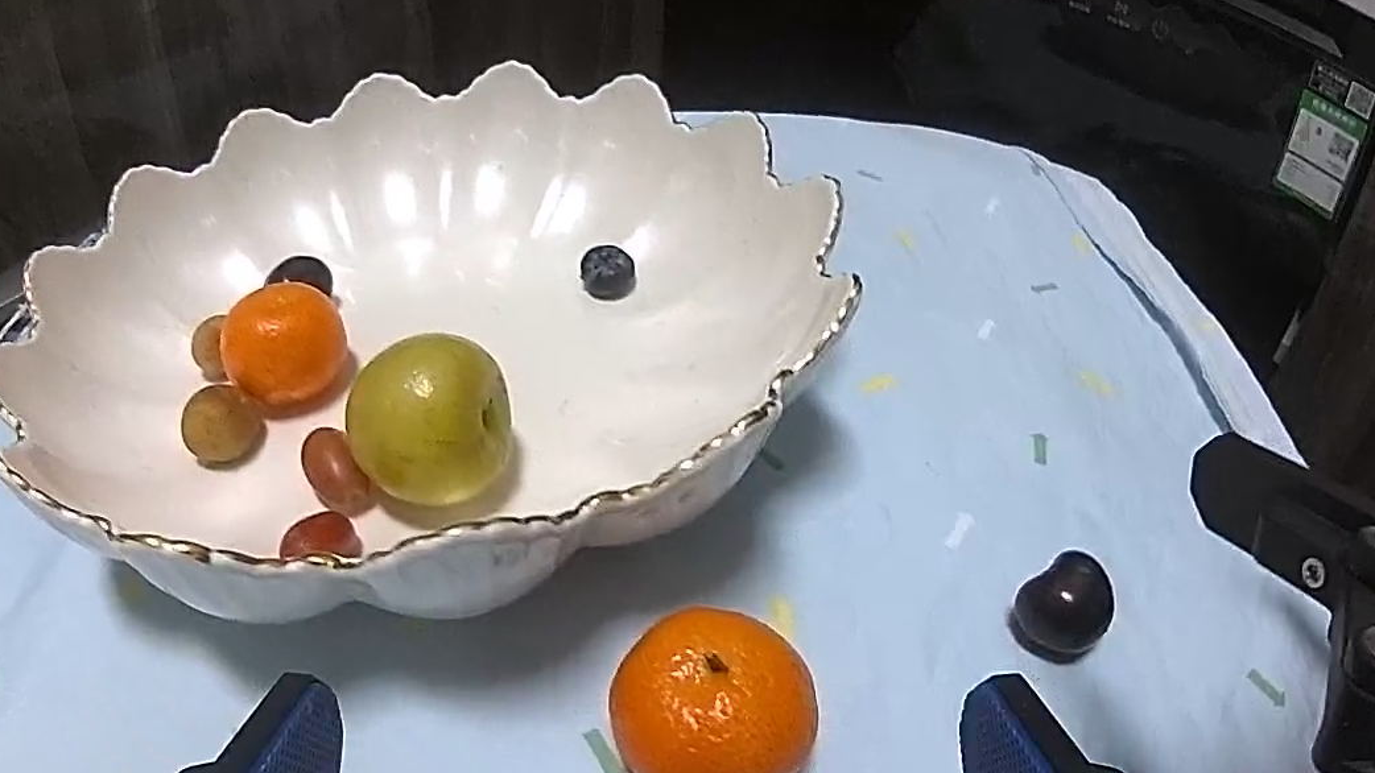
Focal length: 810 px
Edge to edge, the green apple at x=429, y=420 spans 4cm.
The green apple at x=429, y=420 is at a depth of 20cm.
The camera is separated from the white scalloped bowl at x=450, y=211 by 34cm.
From the blueberry at x=605, y=271 to the green apple at x=429, y=420 it is 12cm.
